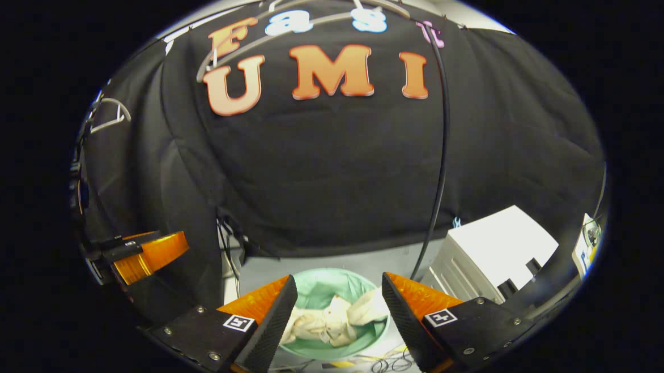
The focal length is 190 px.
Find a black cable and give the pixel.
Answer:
(443,155)

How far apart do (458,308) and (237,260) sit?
1.38 metres

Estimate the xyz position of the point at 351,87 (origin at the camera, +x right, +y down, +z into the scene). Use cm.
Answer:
(9.1, -53.3, 73.8)

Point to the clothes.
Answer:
[334, 322]

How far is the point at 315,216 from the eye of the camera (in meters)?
1.06

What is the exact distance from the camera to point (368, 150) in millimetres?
903

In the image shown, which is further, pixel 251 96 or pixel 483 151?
pixel 483 151

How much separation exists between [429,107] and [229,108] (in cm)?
103.8

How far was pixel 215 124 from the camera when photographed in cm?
74.8

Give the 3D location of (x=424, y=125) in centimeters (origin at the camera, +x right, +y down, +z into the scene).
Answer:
(50.0, -38.2, 85.3)

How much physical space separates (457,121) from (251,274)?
1.75 m

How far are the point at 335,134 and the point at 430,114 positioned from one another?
54.8 cm

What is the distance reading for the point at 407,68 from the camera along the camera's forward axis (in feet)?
2.25

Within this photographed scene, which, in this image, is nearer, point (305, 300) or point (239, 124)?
point (305, 300)

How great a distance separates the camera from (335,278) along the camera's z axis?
0.60 metres

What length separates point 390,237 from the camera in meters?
1.18

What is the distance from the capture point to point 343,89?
2.430 feet

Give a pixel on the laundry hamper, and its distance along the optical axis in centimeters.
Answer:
(314, 283), 59.3 centimeters

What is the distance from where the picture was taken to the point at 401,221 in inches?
44.10
